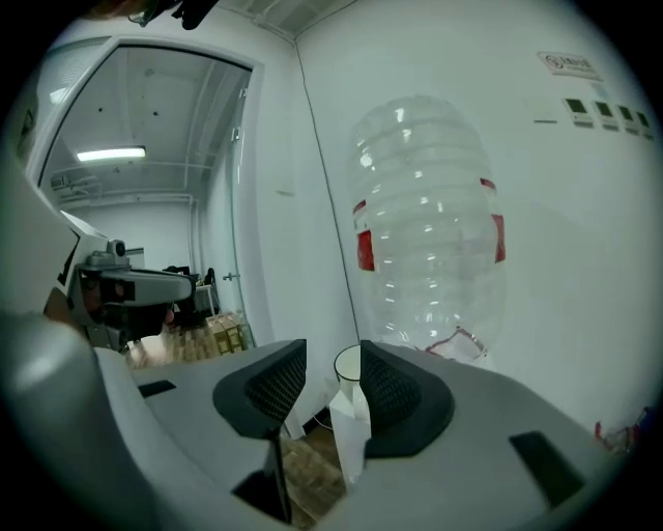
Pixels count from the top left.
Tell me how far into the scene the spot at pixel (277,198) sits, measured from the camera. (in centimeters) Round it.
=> Approximately 67 centimeters.
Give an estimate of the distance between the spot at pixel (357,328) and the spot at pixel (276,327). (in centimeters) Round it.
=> Just about 36 centimeters.
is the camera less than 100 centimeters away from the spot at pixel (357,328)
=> Yes.
